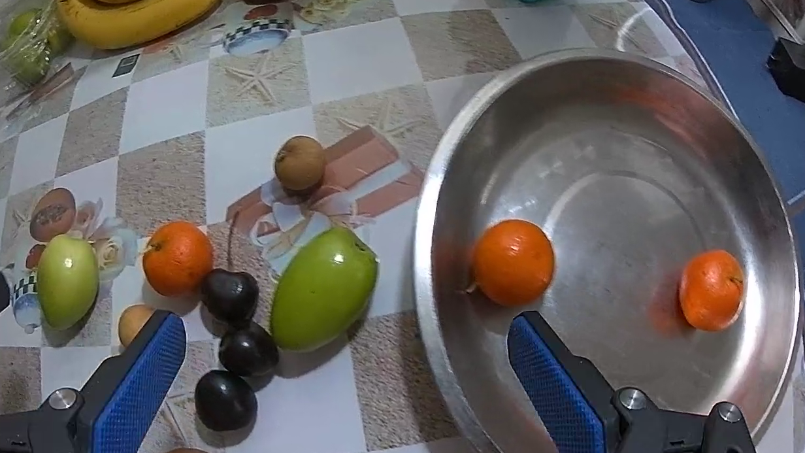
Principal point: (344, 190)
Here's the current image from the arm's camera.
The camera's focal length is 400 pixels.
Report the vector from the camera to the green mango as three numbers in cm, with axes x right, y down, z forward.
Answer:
(-0.8, 3.3, 15.5)
